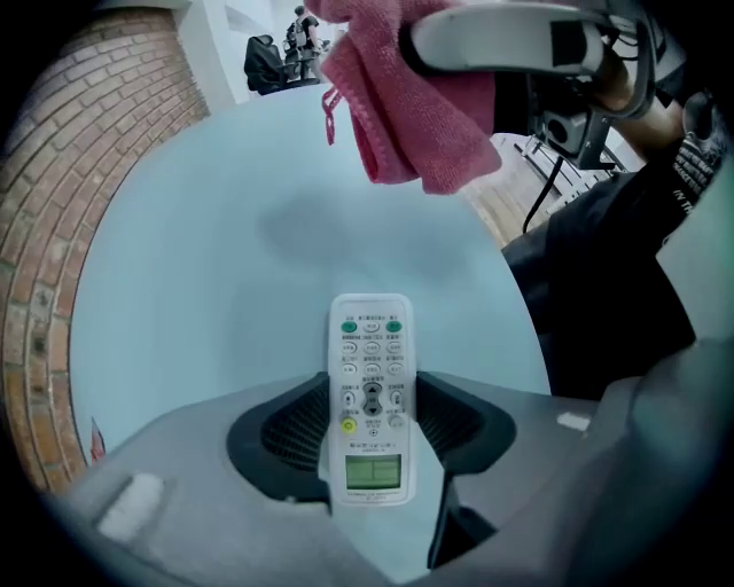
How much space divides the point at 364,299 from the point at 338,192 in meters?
0.108

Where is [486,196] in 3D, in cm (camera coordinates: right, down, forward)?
(100.3, -78.5, 122.1)

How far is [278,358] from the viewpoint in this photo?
0.098m

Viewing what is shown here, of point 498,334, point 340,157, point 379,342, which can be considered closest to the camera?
point 379,342

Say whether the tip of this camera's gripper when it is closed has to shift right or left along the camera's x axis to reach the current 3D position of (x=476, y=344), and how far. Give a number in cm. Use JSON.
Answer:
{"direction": "right", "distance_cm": 6.8}

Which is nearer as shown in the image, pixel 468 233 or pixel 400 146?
pixel 400 146

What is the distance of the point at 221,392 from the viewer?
0.085 m

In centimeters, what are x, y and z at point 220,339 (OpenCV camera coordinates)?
(-10.6, 3.7, 9.7)

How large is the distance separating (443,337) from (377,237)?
8.8cm

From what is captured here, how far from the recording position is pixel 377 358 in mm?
88

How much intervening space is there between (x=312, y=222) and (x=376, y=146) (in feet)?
0.274

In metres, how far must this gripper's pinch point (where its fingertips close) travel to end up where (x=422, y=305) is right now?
0.050

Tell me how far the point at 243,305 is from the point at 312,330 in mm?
55

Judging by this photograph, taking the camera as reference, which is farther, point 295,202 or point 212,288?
point 295,202

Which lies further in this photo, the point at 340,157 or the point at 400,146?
the point at 340,157

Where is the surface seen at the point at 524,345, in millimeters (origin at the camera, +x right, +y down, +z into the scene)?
(127, 48, 111)

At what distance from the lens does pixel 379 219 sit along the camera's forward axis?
138 millimetres

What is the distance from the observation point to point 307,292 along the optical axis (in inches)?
4.47

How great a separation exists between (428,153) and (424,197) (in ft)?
0.308

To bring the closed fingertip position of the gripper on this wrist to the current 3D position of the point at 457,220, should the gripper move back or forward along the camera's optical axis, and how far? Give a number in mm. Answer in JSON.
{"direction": "forward", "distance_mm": 35}

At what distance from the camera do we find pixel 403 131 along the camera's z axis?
6.0cm

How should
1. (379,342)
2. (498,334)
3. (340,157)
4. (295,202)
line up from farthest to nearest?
(340,157) > (295,202) > (498,334) > (379,342)

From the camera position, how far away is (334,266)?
0.398 feet

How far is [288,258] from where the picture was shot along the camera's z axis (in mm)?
121

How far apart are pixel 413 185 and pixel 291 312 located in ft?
0.526

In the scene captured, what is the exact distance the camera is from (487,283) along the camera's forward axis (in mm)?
126

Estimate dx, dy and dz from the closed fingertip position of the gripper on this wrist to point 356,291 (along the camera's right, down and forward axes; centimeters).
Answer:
(-1.8, -5.1, 0.6)
